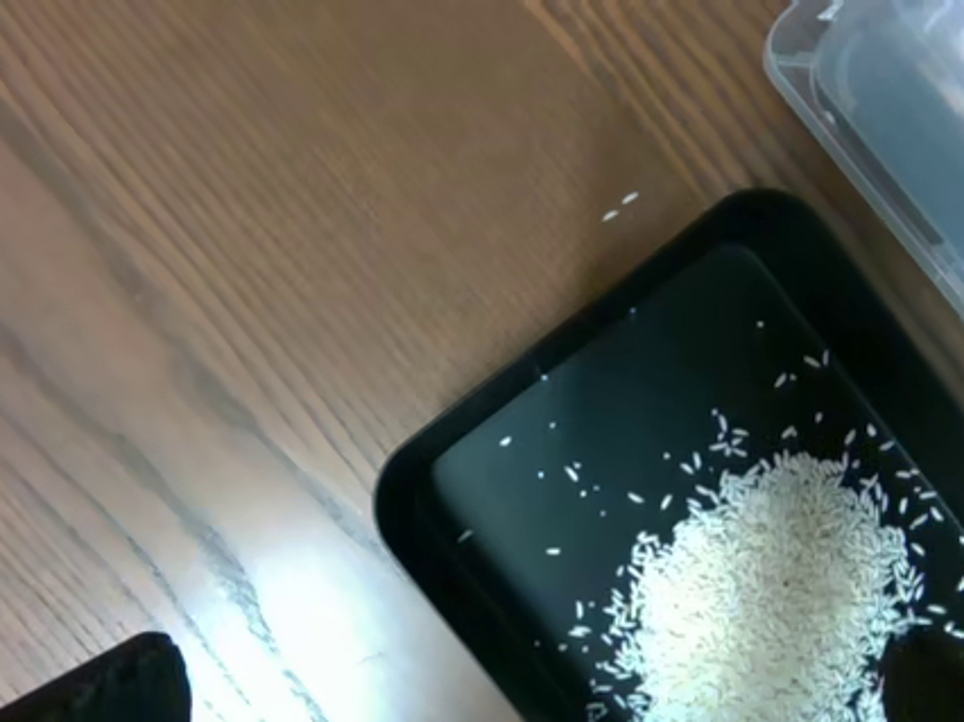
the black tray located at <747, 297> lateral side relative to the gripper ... Right
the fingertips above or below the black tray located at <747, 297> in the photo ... Below
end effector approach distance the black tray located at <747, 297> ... 8 inches
